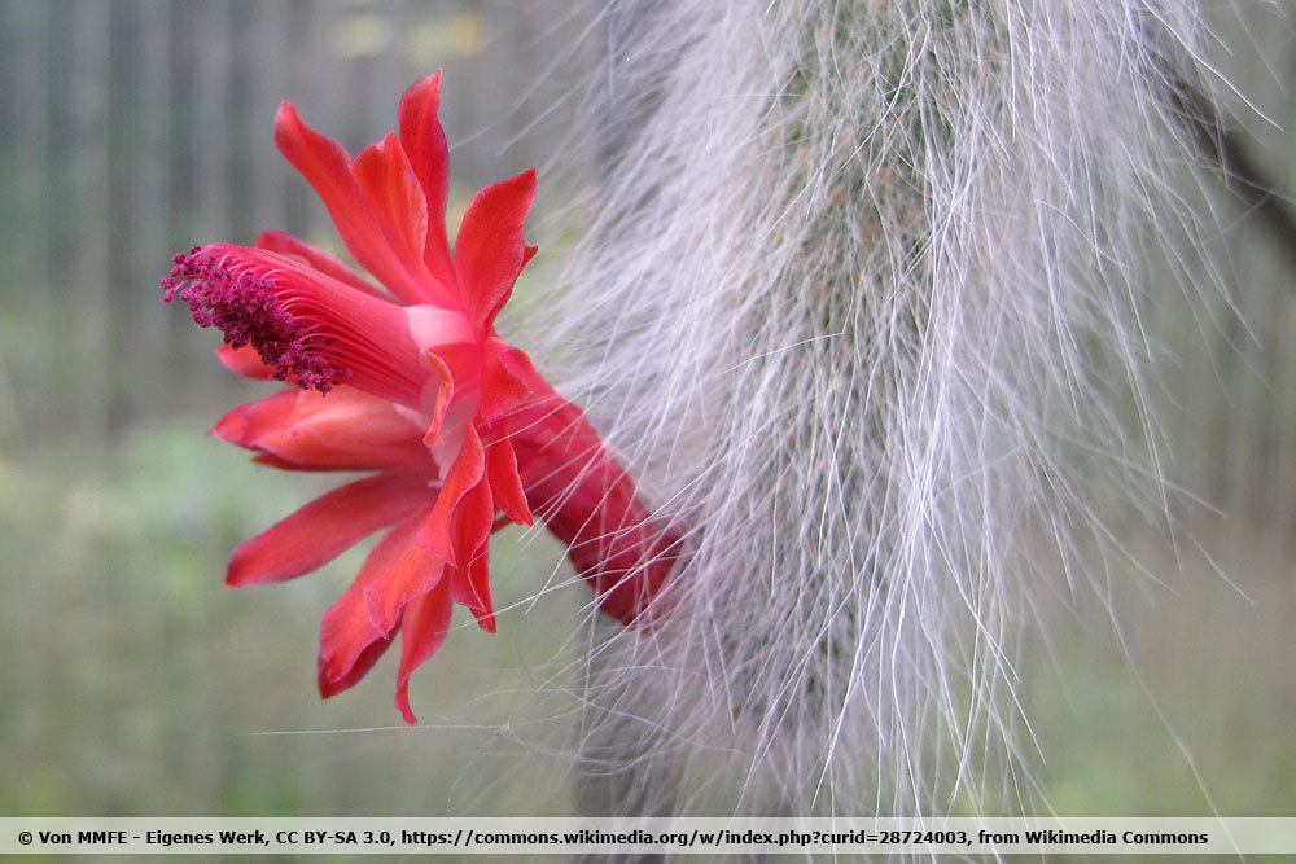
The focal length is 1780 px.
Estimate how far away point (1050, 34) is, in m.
0.204
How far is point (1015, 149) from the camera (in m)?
0.207
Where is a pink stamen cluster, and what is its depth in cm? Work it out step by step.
Pixel: (250, 319)
Opposite edges: (171, 259), (340, 382)
Span in the image = √((340 - 171)² + (382 - 259)²) = 209 px
Real span ≈ 2.3 cm
Depth = focal length · real span / span in the image = 1780 · 2.3 / 209 = 19.6 cm
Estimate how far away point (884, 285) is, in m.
0.203
